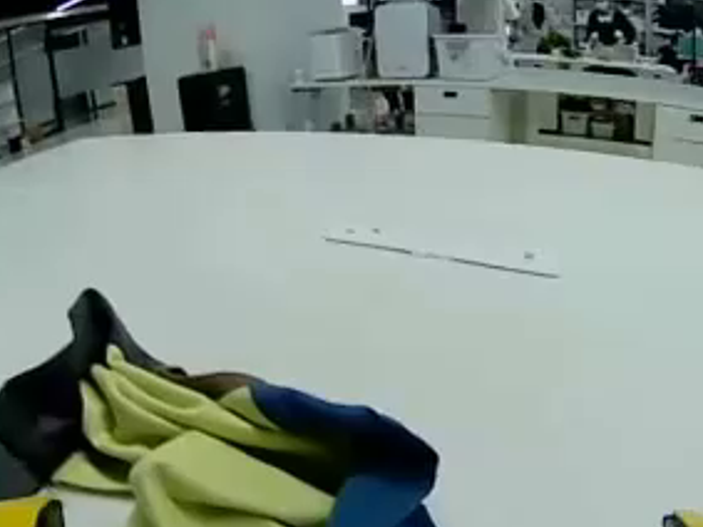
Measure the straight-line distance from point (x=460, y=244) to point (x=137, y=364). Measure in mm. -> 395 mm
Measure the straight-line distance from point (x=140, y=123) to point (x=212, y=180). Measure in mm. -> 2801 mm
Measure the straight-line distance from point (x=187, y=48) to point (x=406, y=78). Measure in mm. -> 1354 mm
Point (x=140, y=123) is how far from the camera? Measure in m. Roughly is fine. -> 3.38 m
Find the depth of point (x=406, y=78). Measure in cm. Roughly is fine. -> 245 cm
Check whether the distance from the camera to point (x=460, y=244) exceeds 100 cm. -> no
